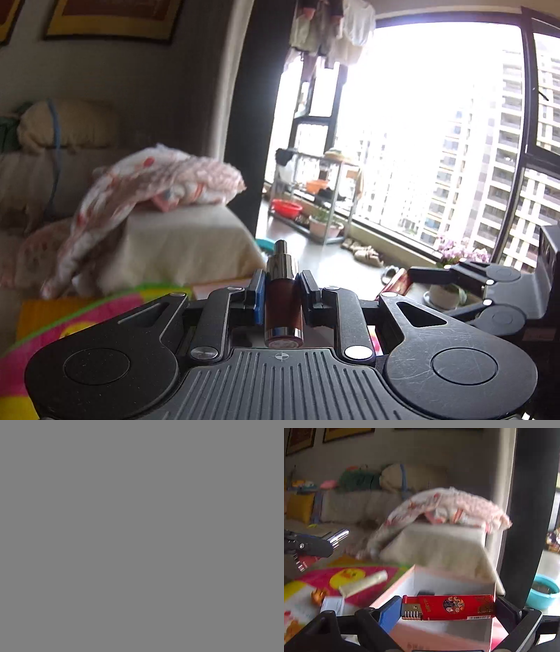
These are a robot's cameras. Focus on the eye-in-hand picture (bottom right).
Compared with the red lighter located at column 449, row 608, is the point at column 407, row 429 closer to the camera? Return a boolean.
false

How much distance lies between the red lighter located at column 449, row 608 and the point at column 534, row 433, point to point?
around 109.0 centimeters

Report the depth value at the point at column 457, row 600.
around 12.1 centimeters

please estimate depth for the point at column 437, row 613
around 11.7 centimeters

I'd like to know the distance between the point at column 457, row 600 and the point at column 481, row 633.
around 24.1 centimeters

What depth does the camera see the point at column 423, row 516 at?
around 61.2 centimeters

